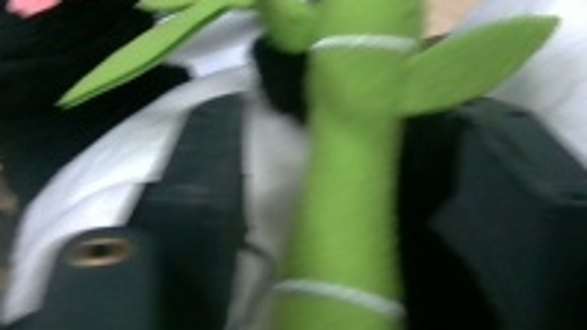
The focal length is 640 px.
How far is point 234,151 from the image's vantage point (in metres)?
0.083

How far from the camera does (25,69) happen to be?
0.141 m

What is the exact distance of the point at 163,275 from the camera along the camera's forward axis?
72 millimetres

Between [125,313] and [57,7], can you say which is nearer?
[125,313]

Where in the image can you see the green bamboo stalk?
[352, 134]

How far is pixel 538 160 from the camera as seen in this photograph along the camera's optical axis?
0.264ft

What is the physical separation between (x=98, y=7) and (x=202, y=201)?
0.312 ft

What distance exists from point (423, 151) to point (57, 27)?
0.091 m

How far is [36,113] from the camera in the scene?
0.478 ft

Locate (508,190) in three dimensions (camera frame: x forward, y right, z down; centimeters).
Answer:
(8.0, 2.7, 0.3)

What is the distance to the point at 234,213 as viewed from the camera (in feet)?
0.243

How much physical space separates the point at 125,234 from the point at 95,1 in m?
0.097

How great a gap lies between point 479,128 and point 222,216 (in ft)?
0.132

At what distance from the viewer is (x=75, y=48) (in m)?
0.144

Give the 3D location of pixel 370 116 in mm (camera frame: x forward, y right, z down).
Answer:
(111, 13, -9)

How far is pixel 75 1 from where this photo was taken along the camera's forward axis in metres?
0.146
